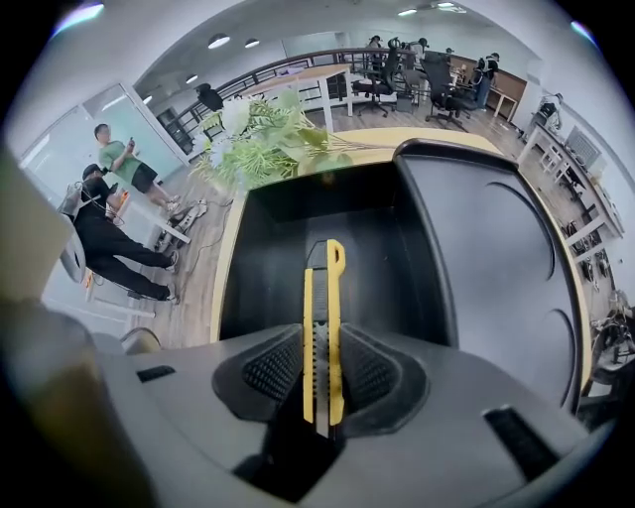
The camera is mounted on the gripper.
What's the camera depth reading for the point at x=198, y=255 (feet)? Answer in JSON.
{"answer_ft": 3.8}

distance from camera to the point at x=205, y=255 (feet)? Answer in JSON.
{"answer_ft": 3.7}

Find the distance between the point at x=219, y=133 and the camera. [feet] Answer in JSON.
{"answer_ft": 7.6}

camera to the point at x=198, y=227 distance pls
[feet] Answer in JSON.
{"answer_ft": 4.3}

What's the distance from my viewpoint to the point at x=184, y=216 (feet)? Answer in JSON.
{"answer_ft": 4.3}

